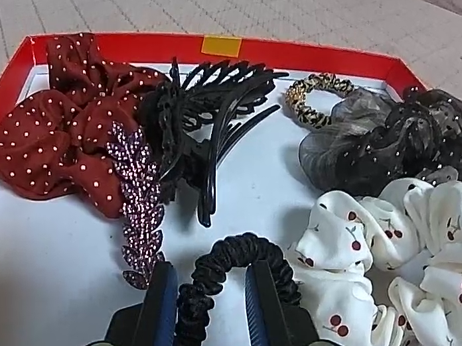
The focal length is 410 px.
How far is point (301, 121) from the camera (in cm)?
23.4
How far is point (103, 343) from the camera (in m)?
0.080
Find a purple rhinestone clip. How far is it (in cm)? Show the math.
Pixel: (140, 203)
Opposite edges: (121, 209), (165, 204)
Size in pixels = √((165 - 121)² + (209 - 204)²) = 44 px
Actual size ≈ 1.7 cm
Depth = focal length · actual size / size in pixels = 410 · 1.7 / 44 = 15.8 cm
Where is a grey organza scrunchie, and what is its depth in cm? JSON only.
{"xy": [395, 137], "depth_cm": 16.9}
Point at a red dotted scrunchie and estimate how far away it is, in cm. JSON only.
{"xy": [57, 137], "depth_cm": 16.9}
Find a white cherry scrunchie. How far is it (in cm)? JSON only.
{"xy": [409, 256], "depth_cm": 13.5}
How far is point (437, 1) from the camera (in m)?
0.527
